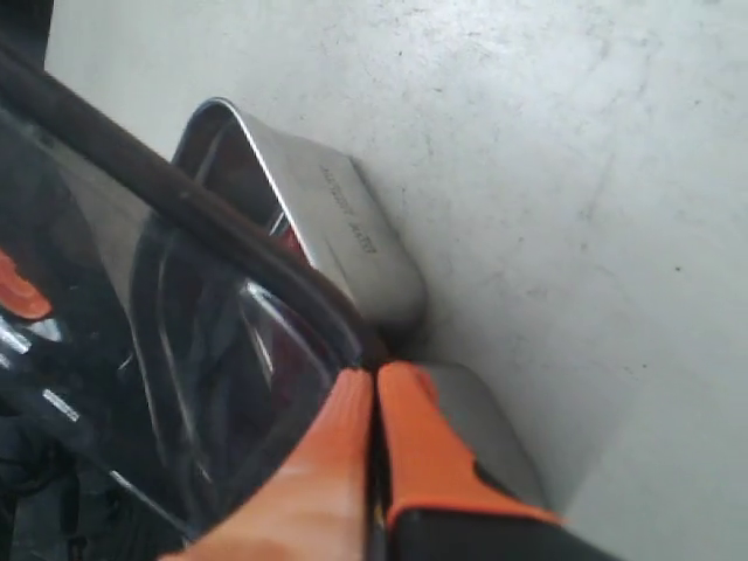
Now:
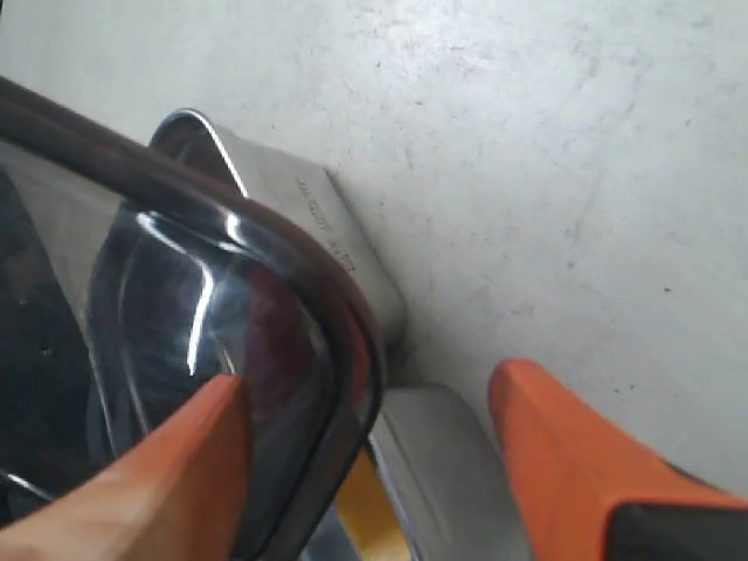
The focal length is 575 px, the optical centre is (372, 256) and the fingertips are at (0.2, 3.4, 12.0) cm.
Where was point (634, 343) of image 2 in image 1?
[646, 323]
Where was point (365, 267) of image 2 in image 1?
[386, 250]
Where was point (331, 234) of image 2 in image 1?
[353, 218]
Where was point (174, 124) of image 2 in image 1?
[206, 113]
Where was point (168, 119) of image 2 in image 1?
[201, 108]
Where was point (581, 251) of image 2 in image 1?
[594, 233]
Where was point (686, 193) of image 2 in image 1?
[696, 174]
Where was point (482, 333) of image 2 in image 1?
[498, 315]
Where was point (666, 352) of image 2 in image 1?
[678, 332]
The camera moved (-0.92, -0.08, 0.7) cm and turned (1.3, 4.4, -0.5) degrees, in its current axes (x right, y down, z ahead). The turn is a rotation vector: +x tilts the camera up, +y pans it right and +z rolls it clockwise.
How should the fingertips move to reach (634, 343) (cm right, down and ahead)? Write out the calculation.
Same point in image 1: (646, 323)
Lens distortion: small
With the camera's turn undone = (646, 323) rotated by (-1.3, -4.4, 0.5) degrees = (594, 336)
Disparity in x = 594 - 634 = -40 px
Pixels from centre = 594 - 372 = 222 px
Depth = (focal length * move right - pixels from centre * move ahead) / disparity = (575 * (-0.92) - 222 * 0.7) / (-40) = (-529 - 155.4) / (-40) = -684.4 / (-40) = 17.1 cm
Right of the camera = (x - centre x) * depth / focal length = (634 - 372) * 17.1 / 575 = 7.8 cm
Down from the camera = (y - centre y) * depth / focal length = (343 - 256) * 17.1 / 575 = 2.6 cm
From the fingertips = (right, down, depth) - fingertips = (7.8, 2.6, 17.1) - (0.2, 3.4, 12.0) = (7.6, -0.8, 5.1) cm
Is that point where the fingertips would close? no
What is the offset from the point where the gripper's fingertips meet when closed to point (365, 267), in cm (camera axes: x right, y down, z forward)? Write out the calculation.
Same point in image 1: (386, 250)
Lens distortion: small
With the camera's turn undone = (386, 250) rotated by (-1.3, -4.4, 0.5) degrees = (342, 263)
Disparity in x = 342 - 365 = -23 px
Pixels from centre = 342 - 372 = -30 px
Depth = (focal length * move right - pixels from centre * move ahead) / disparity = (575 * (-0.92) - (-30) * 0.7) / (-23) = (-529 - (-21)) / (-23) = -508 / (-23) = 22.1 cm
Right of the camera = (x - centre x) * depth / focal length = (365 - 372) * 22.1 / 575 = -0.3 cm
Down from the camera = (y - centre y) * depth / focal length = (267 - 256) * 22.1 / 575 = 0.4 cm
From the fingertips = (right, down, depth) - fingertips = (-0.3, 0.4, 22.1) - (0.2, 3.4, 12.0) = (-0.5, -3.0, 10.1) cm
Is that point where the fingertips would close? no
